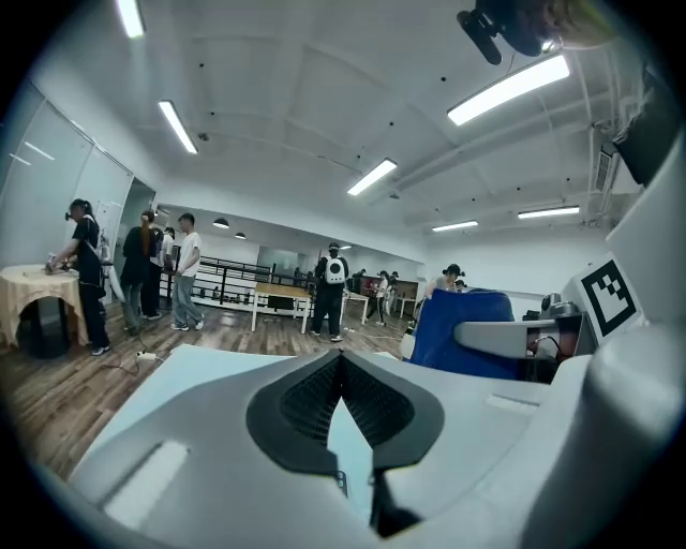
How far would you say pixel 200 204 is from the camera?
267.8 centimetres

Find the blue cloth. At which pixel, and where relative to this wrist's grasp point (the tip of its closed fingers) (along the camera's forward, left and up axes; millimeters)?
[437, 332], offset (57, -106, -20)

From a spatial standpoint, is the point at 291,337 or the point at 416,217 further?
the point at 416,217

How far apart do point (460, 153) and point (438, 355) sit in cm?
321.6

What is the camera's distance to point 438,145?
1966mm

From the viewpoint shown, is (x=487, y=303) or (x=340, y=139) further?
(x=340, y=139)

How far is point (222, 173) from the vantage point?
2789mm

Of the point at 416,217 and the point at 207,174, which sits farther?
the point at 416,217

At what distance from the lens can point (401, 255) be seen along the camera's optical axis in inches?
193.33

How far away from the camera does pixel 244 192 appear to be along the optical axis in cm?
307.6

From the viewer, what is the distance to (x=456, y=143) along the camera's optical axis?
5.869 feet

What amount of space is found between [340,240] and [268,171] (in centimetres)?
245.0

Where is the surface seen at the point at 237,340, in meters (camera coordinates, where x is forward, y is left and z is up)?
(1.966, 1.480, -0.987)

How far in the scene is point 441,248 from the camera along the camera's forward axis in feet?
15.786

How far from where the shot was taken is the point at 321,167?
321.2cm

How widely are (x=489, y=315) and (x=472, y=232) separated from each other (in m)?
5.460

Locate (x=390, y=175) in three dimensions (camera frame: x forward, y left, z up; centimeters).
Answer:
(304.4, -104.0, 203.1)

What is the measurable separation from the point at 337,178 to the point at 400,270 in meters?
3.834
